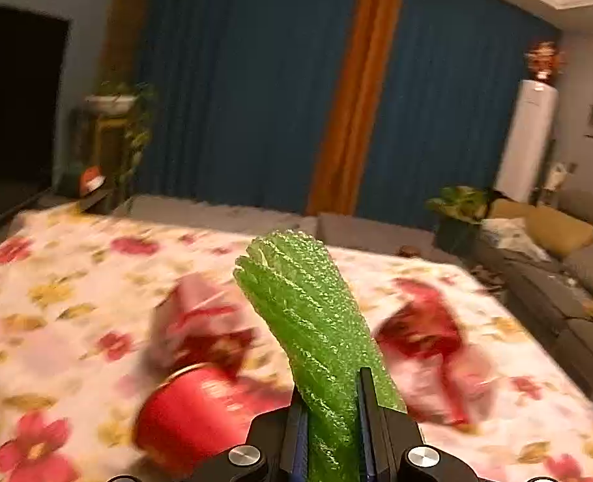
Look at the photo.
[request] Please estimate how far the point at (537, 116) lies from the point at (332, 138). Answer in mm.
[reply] About 1840 millimetres.
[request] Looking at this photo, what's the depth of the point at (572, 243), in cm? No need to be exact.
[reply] The point at (572, 243) sits about 222 centimetres away.
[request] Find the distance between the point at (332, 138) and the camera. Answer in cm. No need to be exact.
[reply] 326 centimetres or so.
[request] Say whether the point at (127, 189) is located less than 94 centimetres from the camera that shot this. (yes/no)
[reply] No
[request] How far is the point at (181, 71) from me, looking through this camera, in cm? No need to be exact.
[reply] Its depth is about 300 centimetres.
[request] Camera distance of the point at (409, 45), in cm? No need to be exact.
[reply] 302 centimetres from the camera.
